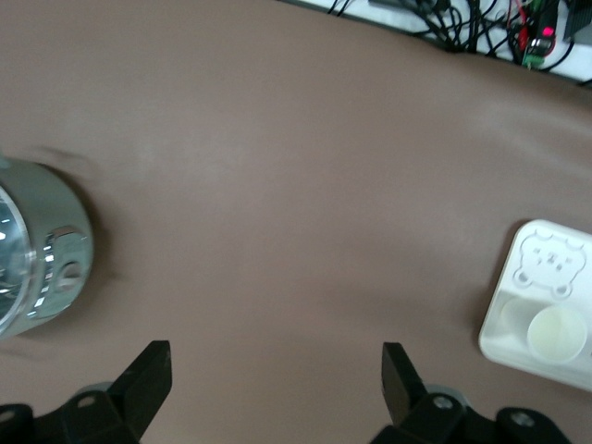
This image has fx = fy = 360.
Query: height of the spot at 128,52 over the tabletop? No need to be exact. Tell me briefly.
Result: Measured up from the tabletop, the spot at 128,52 is at 0 cm.
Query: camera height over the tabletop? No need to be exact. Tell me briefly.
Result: The camera is 54 cm above the tabletop.
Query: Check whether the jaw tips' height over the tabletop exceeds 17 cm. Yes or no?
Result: yes
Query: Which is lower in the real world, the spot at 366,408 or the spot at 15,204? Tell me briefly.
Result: The one that's lower is the spot at 366,408.
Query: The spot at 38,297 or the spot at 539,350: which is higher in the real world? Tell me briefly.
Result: The one that's higher is the spot at 38,297.
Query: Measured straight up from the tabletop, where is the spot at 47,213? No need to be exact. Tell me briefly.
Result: The spot at 47,213 is 10 cm above the tabletop.
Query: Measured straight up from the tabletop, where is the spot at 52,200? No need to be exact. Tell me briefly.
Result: The spot at 52,200 is 8 cm above the tabletop.
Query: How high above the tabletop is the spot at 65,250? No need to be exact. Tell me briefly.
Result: Relative to the tabletop, the height of the spot at 65,250 is 9 cm.
